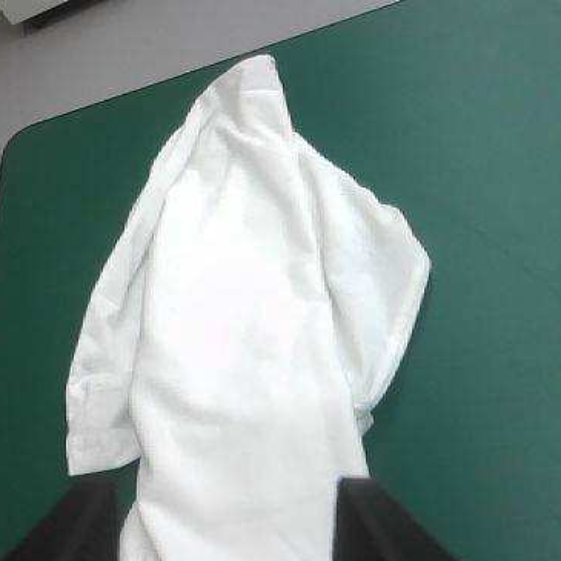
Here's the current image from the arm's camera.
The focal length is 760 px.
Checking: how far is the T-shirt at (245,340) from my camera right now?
Somewhere near 49.2 cm.
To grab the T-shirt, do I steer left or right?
Right, that's it.
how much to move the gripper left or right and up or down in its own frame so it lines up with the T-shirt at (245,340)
The gripper should go 1.6 cm to the right and 10.8 cm down.
